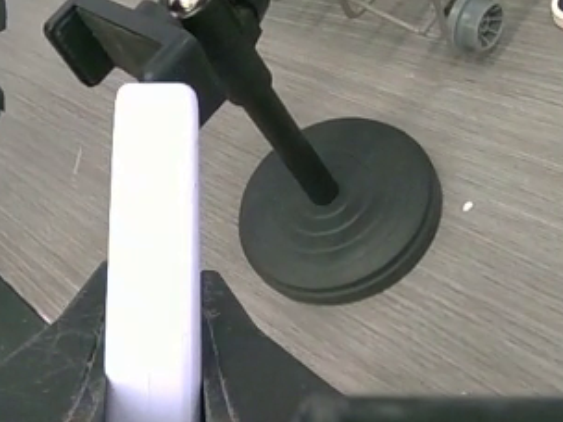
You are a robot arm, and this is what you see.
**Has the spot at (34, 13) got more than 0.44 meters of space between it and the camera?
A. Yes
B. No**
A

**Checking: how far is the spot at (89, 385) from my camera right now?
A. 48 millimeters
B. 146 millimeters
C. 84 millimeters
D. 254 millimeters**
C

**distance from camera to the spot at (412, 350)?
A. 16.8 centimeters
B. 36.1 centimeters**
B

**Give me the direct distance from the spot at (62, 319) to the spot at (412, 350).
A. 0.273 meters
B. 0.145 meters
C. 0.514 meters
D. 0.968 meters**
A

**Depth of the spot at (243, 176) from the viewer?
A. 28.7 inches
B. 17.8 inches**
B

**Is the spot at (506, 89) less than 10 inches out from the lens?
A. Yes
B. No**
B

